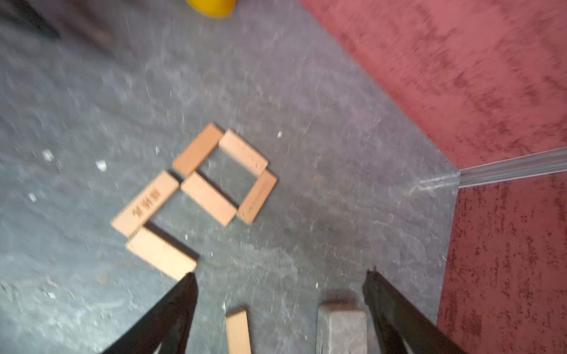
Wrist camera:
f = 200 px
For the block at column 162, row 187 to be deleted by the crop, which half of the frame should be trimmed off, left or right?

left

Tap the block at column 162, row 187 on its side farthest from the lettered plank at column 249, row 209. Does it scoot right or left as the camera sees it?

right

